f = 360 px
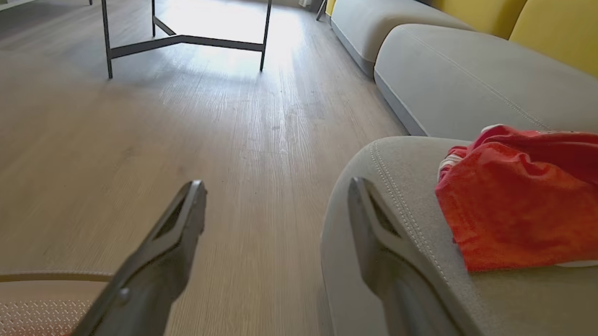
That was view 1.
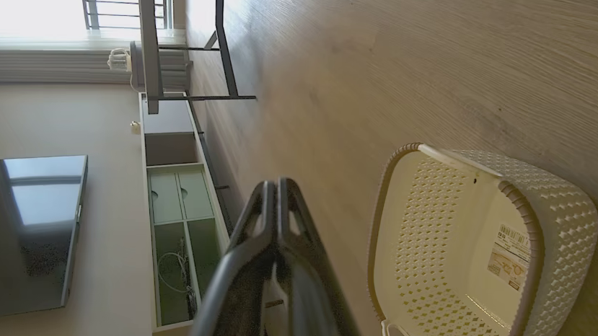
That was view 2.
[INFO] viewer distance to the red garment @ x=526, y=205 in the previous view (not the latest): 11.9 in
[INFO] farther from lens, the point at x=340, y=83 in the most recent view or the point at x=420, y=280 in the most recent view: the point at x=340, y=83 in the most recent view
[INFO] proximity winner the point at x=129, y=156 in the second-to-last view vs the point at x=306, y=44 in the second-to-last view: the point at x=129, y=156 in the second-to-last view
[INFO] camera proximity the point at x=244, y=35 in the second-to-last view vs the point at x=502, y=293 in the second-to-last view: the point at x=502, y=293 in the second-to-last view
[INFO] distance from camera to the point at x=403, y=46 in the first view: 56.0 in
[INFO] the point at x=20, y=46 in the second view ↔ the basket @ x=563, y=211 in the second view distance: 159.2 in
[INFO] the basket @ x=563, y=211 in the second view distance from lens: 15.4 in
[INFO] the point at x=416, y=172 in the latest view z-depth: 19.7 in
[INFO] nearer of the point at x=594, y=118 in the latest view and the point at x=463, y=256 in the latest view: the point at x=594, y=118 in the latest view
